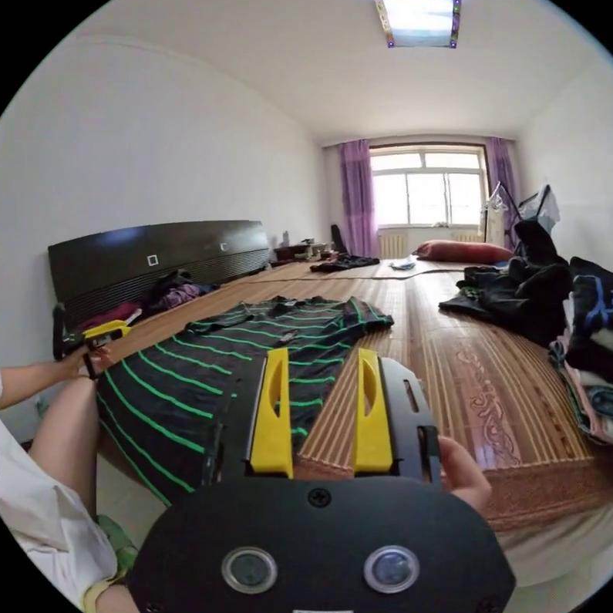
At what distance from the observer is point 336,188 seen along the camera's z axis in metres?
5.40

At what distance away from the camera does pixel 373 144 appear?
4575 millimetres

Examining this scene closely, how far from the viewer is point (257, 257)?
10.130 feet

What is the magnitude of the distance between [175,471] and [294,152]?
16.669 ft

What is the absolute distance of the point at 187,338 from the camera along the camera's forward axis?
2.720ft

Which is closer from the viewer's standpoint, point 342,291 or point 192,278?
point 342,291

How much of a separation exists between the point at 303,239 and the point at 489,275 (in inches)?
161.12

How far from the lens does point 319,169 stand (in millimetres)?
5034

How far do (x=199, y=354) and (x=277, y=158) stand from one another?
4030 mm

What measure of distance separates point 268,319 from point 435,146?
599.8cm

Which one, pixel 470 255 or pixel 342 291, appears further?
pixel 470 255

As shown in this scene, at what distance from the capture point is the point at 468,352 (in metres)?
0.40

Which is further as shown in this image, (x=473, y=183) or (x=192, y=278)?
(x=473, y=183)

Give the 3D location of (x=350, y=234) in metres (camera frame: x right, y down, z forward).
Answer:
(1.146, -1.933, 5.547)

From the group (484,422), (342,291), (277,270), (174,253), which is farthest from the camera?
(277,270)

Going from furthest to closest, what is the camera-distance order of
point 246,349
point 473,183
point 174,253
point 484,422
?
point 473,183 > point 174,253 > point 246,349 > point 484,422

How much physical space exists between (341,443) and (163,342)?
0.84m

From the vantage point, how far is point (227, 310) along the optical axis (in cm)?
112.1

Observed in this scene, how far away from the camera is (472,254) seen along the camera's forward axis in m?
1.53

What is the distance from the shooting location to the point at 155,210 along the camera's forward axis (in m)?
1.80

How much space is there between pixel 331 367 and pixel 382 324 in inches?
11.25

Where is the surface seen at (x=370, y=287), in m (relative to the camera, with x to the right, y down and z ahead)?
(0.373, -0.116, 1.235)

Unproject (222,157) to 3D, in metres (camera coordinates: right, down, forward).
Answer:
(-1.153, -2.018, 2.463)
